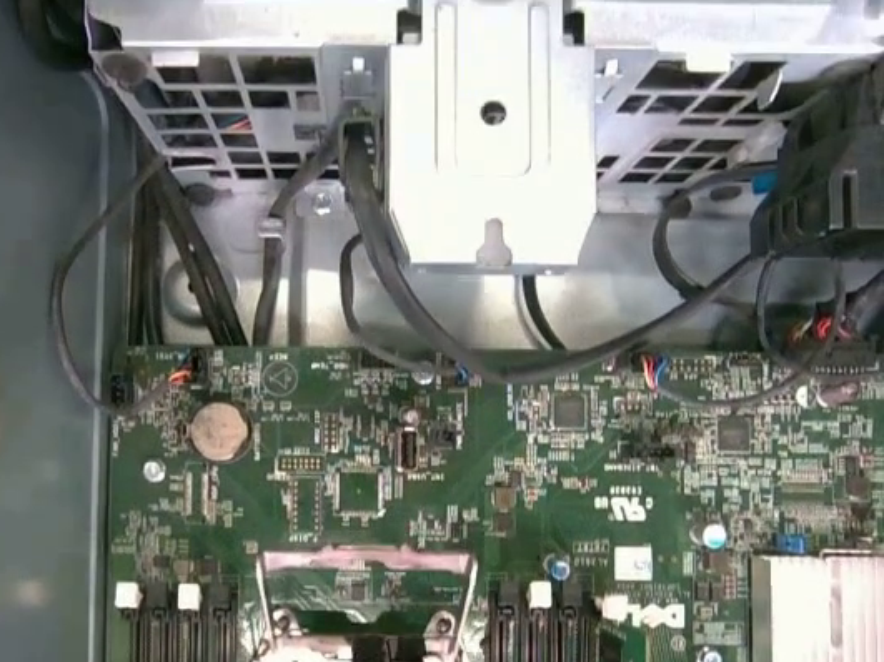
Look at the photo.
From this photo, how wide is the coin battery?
approx. 2.0 cm
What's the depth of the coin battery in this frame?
approx. 22.7 cm
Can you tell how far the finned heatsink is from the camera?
approx. 21.8 cm
